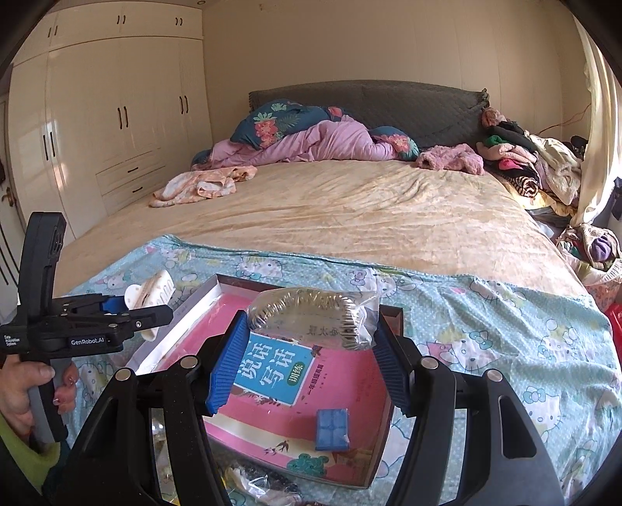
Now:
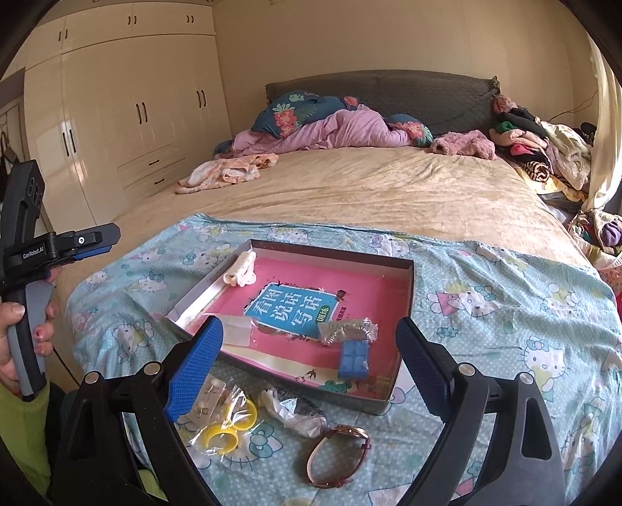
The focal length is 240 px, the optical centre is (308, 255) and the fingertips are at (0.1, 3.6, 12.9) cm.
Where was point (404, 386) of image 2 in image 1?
[388, 458]
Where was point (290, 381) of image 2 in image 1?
[258, 460]
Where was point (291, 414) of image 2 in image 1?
[261, 491]
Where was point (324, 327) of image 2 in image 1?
[298, 390]
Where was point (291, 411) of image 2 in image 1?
[261, 488]
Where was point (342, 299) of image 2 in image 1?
[319, 353]
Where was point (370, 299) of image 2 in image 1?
[351, 353]
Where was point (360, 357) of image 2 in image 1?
[339, 429]
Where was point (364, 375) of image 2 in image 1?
[344, 449]
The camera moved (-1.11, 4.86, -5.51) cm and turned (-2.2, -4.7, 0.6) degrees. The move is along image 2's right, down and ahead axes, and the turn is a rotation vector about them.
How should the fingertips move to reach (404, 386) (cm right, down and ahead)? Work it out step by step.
Same point in image 1: (388, 458)
Lens distortion: too large to triangulate
Depth by eye ≈ 21.5 cm
Right of the camera ≈ 10.3 cm
Down from the camera ≈ 14.0 cm
From the fingertips = (right, down, depth) - fingertips = (10.3, 14.0, 21.5) - (0.1, 3.6, 12.9) = (10.2, 10.4, 8.6) cm
Would the fingertips close on that exact spot? no
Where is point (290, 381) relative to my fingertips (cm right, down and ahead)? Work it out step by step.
Same point in image 1: (258, 460)
Lens distortion: too large to triangulate
Depth by eye ≈ 20.6 cm
Right of the camera ≈ -1.7 cm
Down from the camera ≈ 12.0 cm
From the fingertips = (right, down, depth) - fingertips = (-1.7, 12.0, 20.6) - (0.1, 3.6, 12.9) = (-1.8, 8.4, 7.7) cm
Would the fingertips close on that exact spot? no
